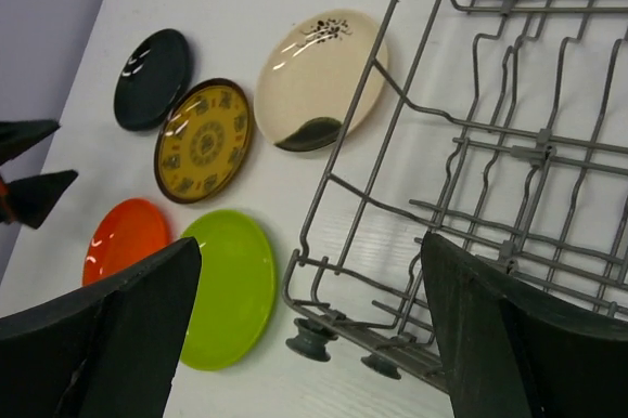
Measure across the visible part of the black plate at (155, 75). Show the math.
Physical size ≈ 14.6 cm
Edge pixels: (119, 124), (184, 38)
Apparent size = √((184 - 119)² + (124 - 38)²) = 108 px
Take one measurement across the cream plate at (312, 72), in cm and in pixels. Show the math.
Physical size ≈ 14.7 cm
Edge pixels: (282, 147), (335, 10)
Apparent size = √((335 - 282)² + (147 - 10)²) = 147 px
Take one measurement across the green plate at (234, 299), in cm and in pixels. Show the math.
Physical size ≈ 14.2 cm
Edge pixels: (228, 365), (229, 210)
Apparent size = √((229 - 228)² + (365 - 210)²) = 155 px
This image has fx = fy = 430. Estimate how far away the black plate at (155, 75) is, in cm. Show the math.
Depth = focal length · physical size / apparent size = 430 · 14.6 / 108 = 58.1 cm
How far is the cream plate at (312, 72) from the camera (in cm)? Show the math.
Depth = focal length · physical size / apparent size = 430 · 14.7 / 147 = 43.0 cm
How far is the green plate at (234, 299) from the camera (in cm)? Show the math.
Depth = focal length · physical size / apparent size = 430 · 14.2 / 155 = 39.4 cm
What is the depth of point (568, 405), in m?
0.061
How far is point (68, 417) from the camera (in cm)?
7.3
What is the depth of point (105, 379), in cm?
8.5
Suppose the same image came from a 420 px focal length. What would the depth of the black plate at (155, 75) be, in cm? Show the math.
Depth = focal length · physical size / apparent size = 420 · 14.6 / 108 = 56.8 cm
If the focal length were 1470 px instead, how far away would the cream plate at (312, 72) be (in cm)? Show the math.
Depth = focal length · physical size / apparent size = 1470 · 14.7 / 147 = 147.0 cm
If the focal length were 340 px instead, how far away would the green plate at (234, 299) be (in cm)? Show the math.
Depth = focal length · physical size / apparent size = 340 · 14.2 / 155 = 31.1 cm
